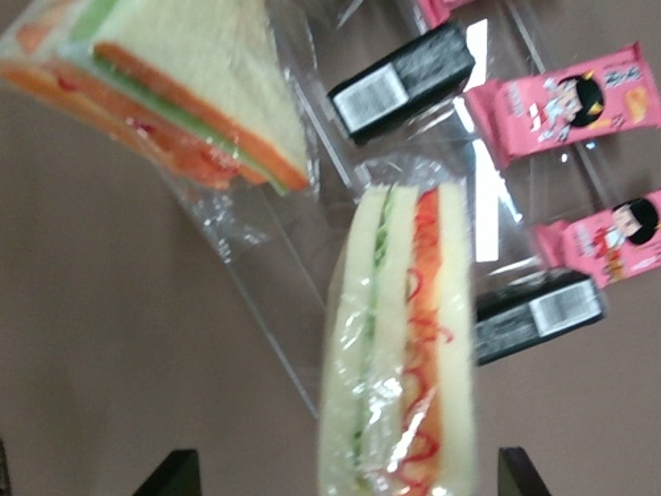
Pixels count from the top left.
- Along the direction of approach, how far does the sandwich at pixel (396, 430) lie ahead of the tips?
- 9 millimetres
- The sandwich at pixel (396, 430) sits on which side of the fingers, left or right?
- right
